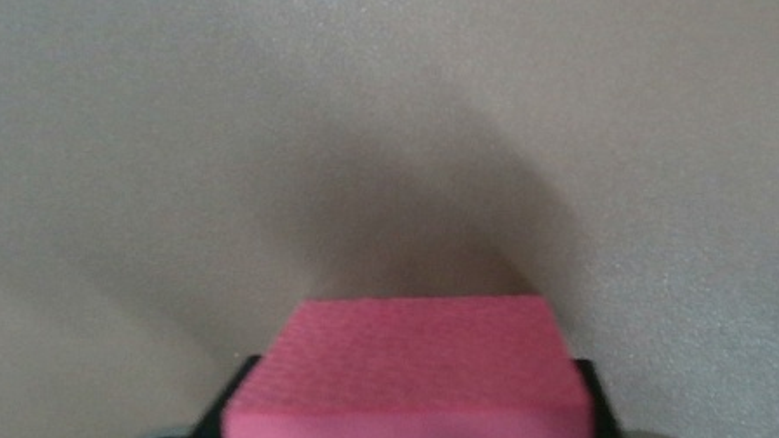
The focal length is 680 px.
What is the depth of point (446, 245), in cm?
16.5
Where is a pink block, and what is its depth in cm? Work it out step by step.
Pixel: (407, 431)
Edge pixels: (225, 431), (592, 431)
Size in the image = 592 - 225 = 367 px
True size ≈ 6.1 cm
Distance from the camera = focal length · true size / size in the image = 680 · 6.1 / 367 = 11.3 cm
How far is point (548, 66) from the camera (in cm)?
16.0
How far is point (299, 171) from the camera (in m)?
0.163
